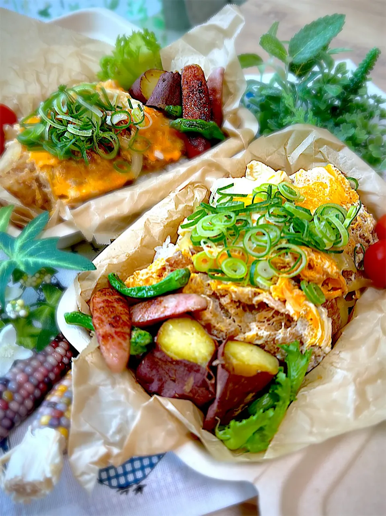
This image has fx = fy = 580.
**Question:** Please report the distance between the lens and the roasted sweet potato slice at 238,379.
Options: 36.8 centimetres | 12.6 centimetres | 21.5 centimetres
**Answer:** 36.8 centimetres

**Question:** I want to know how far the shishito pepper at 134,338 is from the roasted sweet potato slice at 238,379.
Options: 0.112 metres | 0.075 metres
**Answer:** 0.075 metres

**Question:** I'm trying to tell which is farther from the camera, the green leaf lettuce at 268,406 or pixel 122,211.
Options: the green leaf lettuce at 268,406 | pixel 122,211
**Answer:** pixel 122,211

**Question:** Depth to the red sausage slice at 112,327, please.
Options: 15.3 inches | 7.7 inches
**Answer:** 15.3 inches

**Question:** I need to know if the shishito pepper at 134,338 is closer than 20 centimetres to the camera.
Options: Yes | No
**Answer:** No

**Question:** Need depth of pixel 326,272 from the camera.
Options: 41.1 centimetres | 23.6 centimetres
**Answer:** 41.1 centimetres

